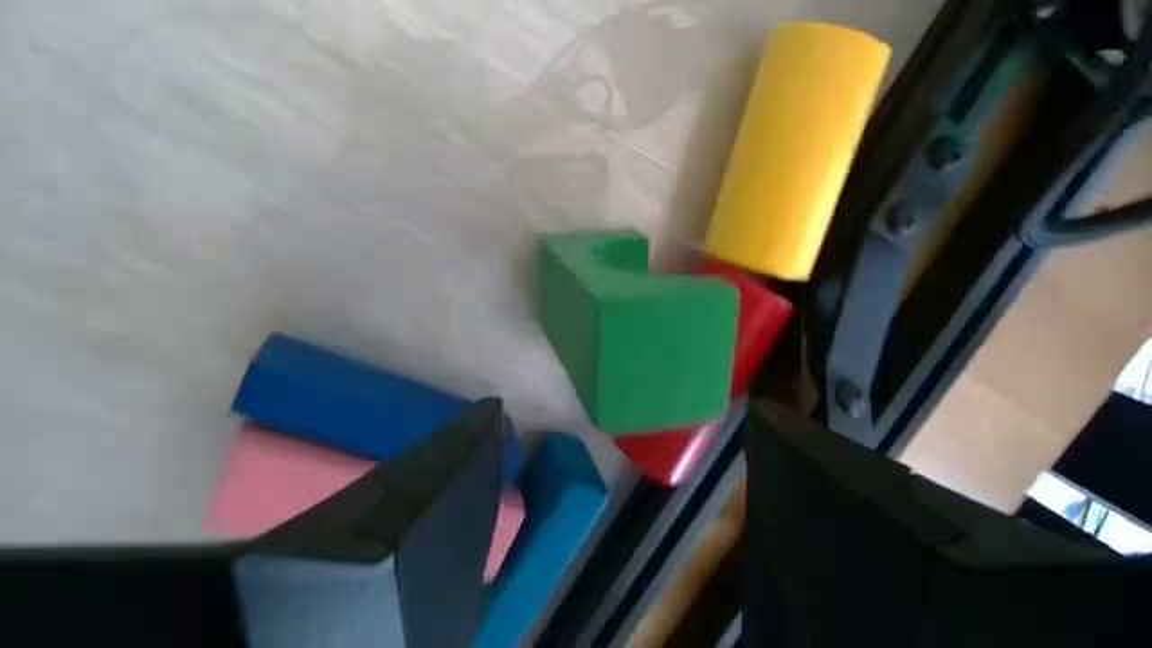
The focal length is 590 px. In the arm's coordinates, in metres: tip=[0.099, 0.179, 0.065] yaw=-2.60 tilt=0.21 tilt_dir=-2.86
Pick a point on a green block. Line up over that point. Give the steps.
Green block: pixel (638, 324)
Going straight down, the gripper lands at: (604, 370)
Offset right in the picture ~ 0.007 m
Offset up in the picture ~ 0.010 m
Picture right, in the arm's axes = (cos(yaw), sin(yaw)) = (cos(-2.60), sin(-2.60)) = (-0.857, -0.516)
Picture up, in the arm's axes = (-sin(yaw), cos(yaw)) = (0.516, -0.857)
Move = offset right * picture right + offset up * picture up = 0.007 * (-0.857, -0.516) + 0.010 * (0.516, -0.857) = (-0.001, -0.012) m
Goal = tip + move = (0.099, 0.179) + (-0.001, -0.012) = (0.098, 0.167) m
Distance to move = sqrt((-0.001)**2 + (-0.012)**2) = 0.012 m
Lined up before moving (within 0.02 m)? 0.012 < 0.02, so yes
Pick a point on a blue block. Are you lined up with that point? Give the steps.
Blue block: pixel (333, 402)
Going straight down, the gripper lands at: (604, 370)
Offset right in the picture ~ -0.062 m
Offset up in the picture ~ -0.016 m
Picture right, in the arm's axes = (cos(yaw), sin(yaw)) = (cos(-2.60), sin(-2.60)) = (-0.857, -0.516)
Picture up, in the arm's axes = (-sin(yaw), cos(yaw)) = (0.516, -0.857)
Move = offset right * picture right + offset up * picture up = -0.062 * (-0.857, -0.516) + (-0.016) * (0.516, -0.857) = (0.045, 0.046) m
Goal = tip + move = (0.099, 0.179) + (0.045, 0.046) = (0.144, 0.225) m
Distance to move = sqrt(0.045**2 + 0.046**2) = 0.064 m
Lined up (within 0.02 m)? 0.064 >= 0.02, so no
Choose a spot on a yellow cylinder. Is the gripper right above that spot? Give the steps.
Yellow cylinder: pixel (821, 62)
Going straight down, the gripper lands at: (604, 370)
Offset right in the picture ~ 0.065 m
Offset up in the picture ~ 0.062 m
Picture right, in the arm's axes = (cos(yaw), sin(yaw)) = (cos(-2.60), sin(-2.60)) = (-0.857, -0.516)
Picture up, in the arm's axes = (-sin(yaw), cos(yaw)) = (0.516, -0.857)
Move = offset right * picture right + offset up * picture up = 0.065 * (-0.857, -0.516) + 0.062 * (0.516, -0.857) = (-0.024, -0.087) m
Goal = tip + move = (0.099, 0.179) + (-0.024, -0.087) = (0.075, 0.092) m
Distance to move = sqrt((-0.024)**2 + (-0.087)**2) = 0.090 m
Lined up (within 0.02 m)? 0.090 >= 0.02, so no
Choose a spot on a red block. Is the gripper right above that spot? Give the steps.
Red block: pixel (666, 452)
Going straight down, the gripper lands at: (604, 370)
Offset right in the picture ~ 0.025 m
Offset up in the picture ~ -0.042 m
Picture right, in the arm's axes = (cos(yaw), sin(yaw)) = (cos(-2.60), sin(-2.60)) = (-0.857, -0.516)
Picture up, in the arm's axes = (-sin(yaw), cos(yaw)) = (0.516, -0.857)
Move = offset right * picture right + offset up * picture up = 0.025 * (-0.857, -0.516) + (-0.042) * (0.516, -0.857) = (-0.043, 0.023) m
Goal = tip + move = (0.099, 0.179) + (-0.043, 0.023) = (0.056, 0.202) m
Distance to move = sqrt((-0.043)**2 + 0.023**2) = 0.049 m
Lined up (within 0.02 m)? 0.049 >= 0.02, so no
